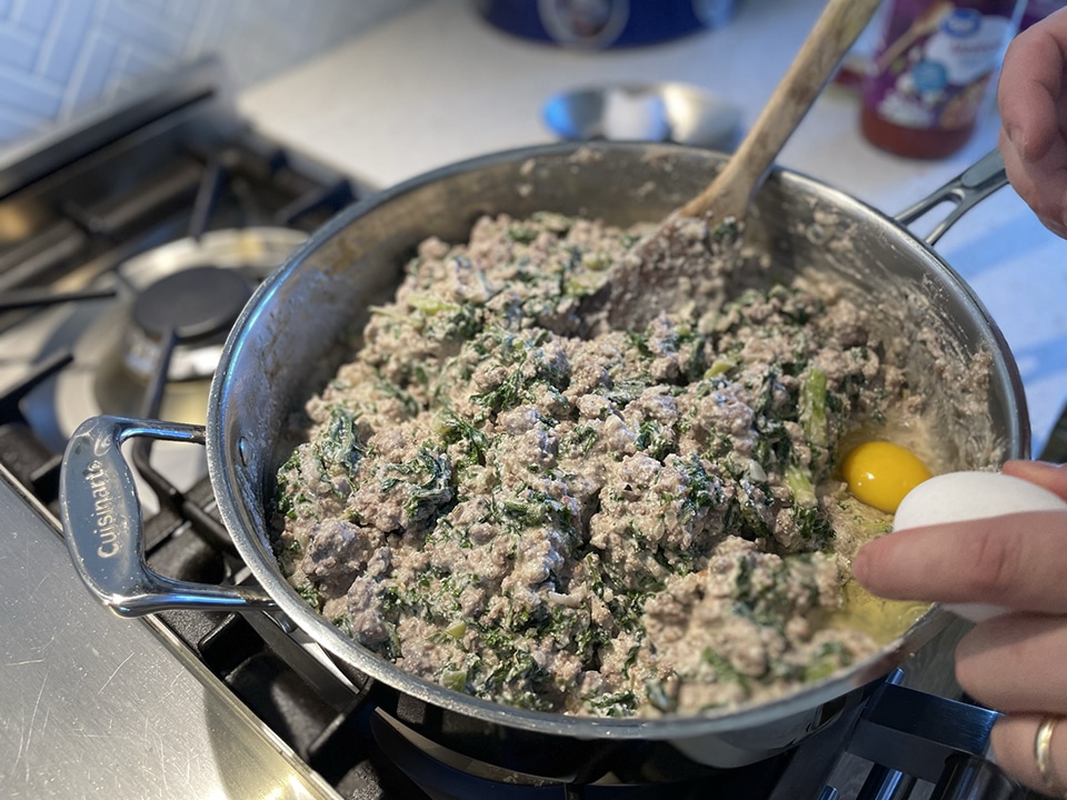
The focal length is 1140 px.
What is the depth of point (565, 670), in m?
0.384
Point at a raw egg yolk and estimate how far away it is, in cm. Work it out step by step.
Location: (883, 473)
Endpoints: (841, 472), (931, 476)
Apparent size = √((931 - 841)² + (476 - 472)²) = 90 px
True size ≈ 3.5 cm
Depth = focal length · true size / apparent size = 1140 · 3.5 / 90 = 44.3 cm
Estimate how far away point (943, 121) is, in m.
0.636
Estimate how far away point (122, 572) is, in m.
0.355
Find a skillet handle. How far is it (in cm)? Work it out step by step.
Location: (121, 527)
Endpoints: (79, 427), (170, 607)
Apparent size = √((170 - 79)² + (607 - 427)²) = 202 px
True size ≈ 6.5 cm
Depth = focal length · true size / apparent size = 1140 · 6.5 / 202 = 36.7 cm
